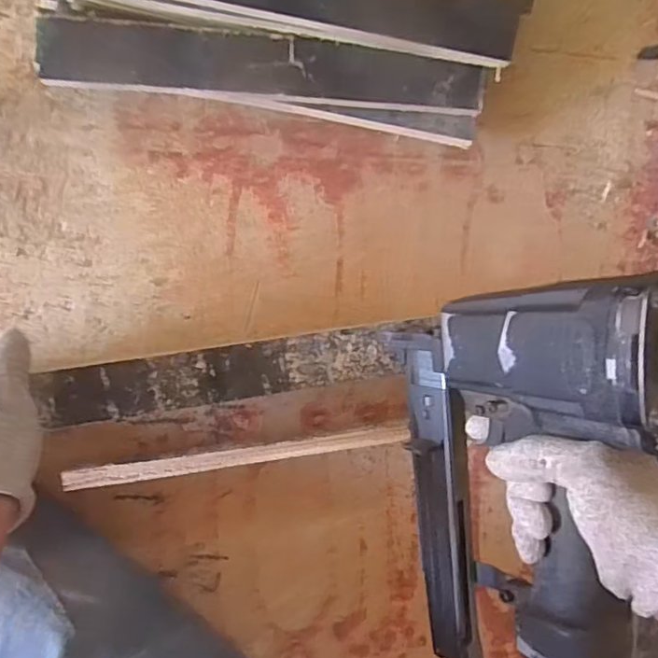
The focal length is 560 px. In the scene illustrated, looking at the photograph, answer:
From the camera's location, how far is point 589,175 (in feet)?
2.002

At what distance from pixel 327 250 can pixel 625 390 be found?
1.066 ft

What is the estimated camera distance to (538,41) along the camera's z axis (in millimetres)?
595

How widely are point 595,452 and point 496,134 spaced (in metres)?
0.372

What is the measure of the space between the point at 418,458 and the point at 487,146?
0.315m

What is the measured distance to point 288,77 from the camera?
50.2cm

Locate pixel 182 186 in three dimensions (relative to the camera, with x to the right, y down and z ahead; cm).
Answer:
(-13.5, -12.6, 52.2)

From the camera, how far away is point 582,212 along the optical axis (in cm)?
60.8

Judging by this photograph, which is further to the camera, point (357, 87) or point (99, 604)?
point (357, 87)

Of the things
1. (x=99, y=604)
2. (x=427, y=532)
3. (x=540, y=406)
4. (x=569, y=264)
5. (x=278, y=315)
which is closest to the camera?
(x=540, y=406)

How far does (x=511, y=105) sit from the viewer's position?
1.931 ft

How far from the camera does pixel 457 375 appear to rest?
1.248ft

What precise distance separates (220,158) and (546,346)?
13.69 inches

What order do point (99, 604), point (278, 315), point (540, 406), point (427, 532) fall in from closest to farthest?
point (540, 406)
point (99, 604)
point (427, 532)
point (278, 315)

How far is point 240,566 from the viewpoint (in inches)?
20.45

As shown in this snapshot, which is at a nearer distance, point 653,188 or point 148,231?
point 148,231

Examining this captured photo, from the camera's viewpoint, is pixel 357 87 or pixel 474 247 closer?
pixel 357 87

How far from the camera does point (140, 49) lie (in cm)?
47.8

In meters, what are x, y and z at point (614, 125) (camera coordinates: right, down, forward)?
(0.283, -0.199, 0.623)

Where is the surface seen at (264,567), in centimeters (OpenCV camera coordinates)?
(-6.4, 23.5, 52.5)

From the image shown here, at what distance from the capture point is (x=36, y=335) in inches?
19.24

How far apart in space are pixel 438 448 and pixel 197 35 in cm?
38.5

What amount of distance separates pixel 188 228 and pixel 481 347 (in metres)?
0.296
